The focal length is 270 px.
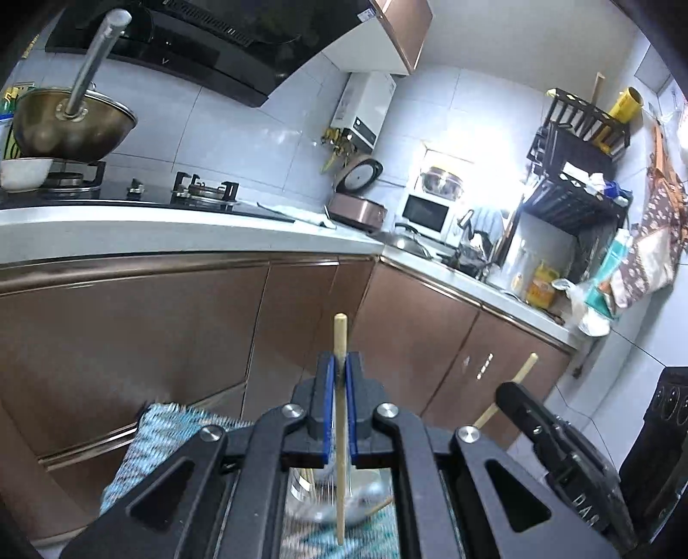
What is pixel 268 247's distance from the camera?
492 millimetres

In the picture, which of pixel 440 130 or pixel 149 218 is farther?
pixel 440 130

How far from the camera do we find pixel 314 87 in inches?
40.53

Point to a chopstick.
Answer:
(342, 413)

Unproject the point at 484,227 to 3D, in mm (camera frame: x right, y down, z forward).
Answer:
(703, -302, 1131)

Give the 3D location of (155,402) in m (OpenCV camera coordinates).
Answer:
(-0.352, 0.214, 0.376)

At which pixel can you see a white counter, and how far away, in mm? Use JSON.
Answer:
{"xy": [171, 227], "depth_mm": 302}

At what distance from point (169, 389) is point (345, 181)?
1.362 m

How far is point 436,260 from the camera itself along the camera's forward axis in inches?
43.47

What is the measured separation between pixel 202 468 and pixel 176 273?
36.6cm

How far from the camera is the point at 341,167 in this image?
150.2 cm

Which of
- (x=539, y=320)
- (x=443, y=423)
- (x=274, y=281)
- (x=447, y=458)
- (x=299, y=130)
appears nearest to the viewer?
(x=447, y=458)

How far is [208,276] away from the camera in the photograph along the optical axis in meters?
0.402

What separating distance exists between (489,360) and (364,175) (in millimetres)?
1207

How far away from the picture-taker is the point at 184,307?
380mm

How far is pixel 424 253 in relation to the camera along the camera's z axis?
108.0 centimetres

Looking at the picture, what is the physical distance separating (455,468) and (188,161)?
1029 mm

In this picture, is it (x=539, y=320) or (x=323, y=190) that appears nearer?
(x=539, y=320)

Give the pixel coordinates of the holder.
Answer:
(331, 503)

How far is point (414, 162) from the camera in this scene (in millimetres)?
1477
